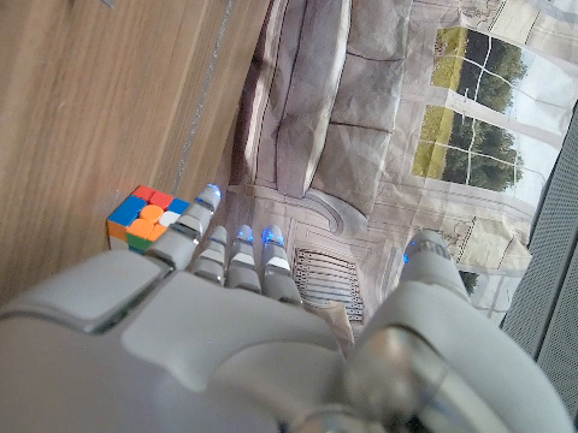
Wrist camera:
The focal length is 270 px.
**How far off is the surface at (531,203) from whoever took this picture, in inches? No need to be exact.**
27

**Let me check the distance from the surface at (565,29) to the colourful cube at (146,217). Measure in inches. No need to be exact.**
42

**The surface at (565,29) nearer to the lens than the surface at (251,107)? Write 1 for yes and 0 for no.**
0

**Tell me how far into the scene the colourful cube at (146,217) sits, measured from the camera. Measure in inches. No need to be exact.**
9

